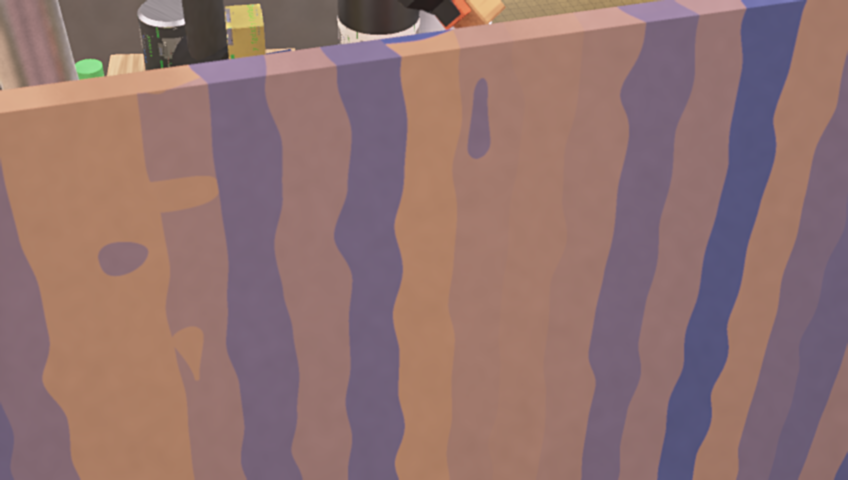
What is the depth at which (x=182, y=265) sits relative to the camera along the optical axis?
0.664 m

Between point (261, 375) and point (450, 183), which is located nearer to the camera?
point (450, 183)

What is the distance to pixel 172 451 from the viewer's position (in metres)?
0.747

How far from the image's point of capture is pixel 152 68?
4.734 ft

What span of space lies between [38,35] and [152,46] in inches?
23.53

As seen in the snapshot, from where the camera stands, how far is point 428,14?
133.7cm

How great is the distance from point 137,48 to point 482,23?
92.1 centimetres

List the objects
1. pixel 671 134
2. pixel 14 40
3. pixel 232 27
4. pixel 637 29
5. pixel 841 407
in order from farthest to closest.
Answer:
1. pixel 232 27
2. pixel 841 407
3. pixel 14 40
4. pixel 671 134
5. pixel 637 29

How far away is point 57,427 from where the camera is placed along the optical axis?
2.323 ft

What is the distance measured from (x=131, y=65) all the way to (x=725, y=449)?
3.047 ft

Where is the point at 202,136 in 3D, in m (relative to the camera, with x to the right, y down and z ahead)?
(-0.110, -0.052, 0.618)

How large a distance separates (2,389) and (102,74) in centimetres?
72.4

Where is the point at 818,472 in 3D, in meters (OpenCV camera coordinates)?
(0.310, 0.183, 0.977)

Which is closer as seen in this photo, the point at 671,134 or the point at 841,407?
the point at 671,134

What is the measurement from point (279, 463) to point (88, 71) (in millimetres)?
691

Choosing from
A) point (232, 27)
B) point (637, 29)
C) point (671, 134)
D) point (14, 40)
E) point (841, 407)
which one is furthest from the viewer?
point (232, 27)

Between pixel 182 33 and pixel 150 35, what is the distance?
0.037 m

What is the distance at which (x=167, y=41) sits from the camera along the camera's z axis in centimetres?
141.2

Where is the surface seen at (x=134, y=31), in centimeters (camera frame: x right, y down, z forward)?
(-40.0, -28.8, 171.4)

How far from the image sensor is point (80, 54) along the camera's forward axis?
1711 mm

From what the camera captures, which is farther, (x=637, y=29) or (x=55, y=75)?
(x=55, y=75)

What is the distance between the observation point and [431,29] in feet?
4.415

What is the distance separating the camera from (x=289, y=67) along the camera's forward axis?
61.4 centimetres
